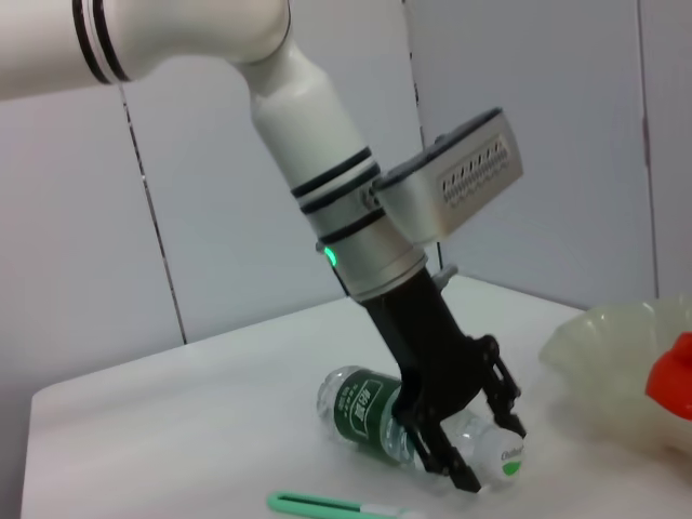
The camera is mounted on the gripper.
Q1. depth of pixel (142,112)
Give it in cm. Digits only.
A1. 83

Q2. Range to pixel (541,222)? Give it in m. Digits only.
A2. 0.79

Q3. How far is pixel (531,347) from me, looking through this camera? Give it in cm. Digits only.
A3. 69

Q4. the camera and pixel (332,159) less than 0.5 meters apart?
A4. Yes

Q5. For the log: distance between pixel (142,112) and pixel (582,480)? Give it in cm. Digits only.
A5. 66

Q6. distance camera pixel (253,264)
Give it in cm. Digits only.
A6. 92

